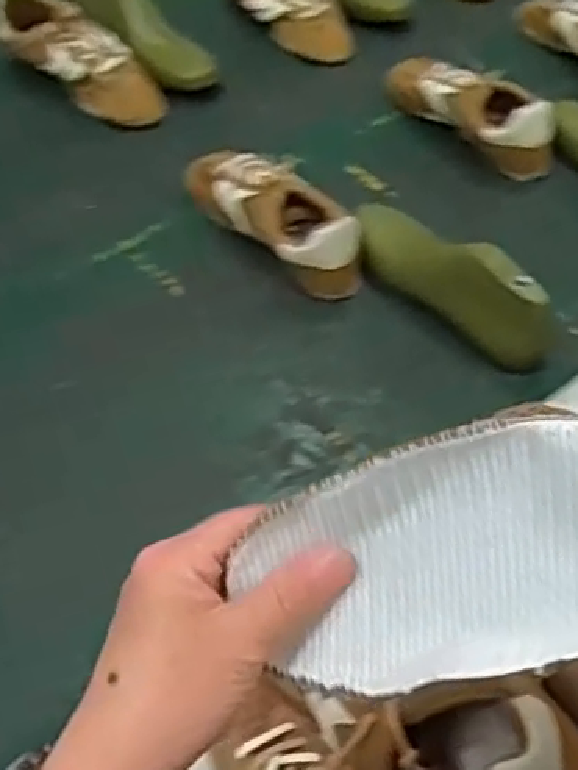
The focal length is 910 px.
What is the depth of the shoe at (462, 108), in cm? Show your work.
Edges: (388, 71), (553, 157)
Physical span parallel to the image plane ≈ 20.5 cm
Apparent span = √((553 - 388)² + (157 - 71)²) = 186 px
Distance = focal length · physical span / apparent span = 910 · 20.5 / 186 = 100.3 cm
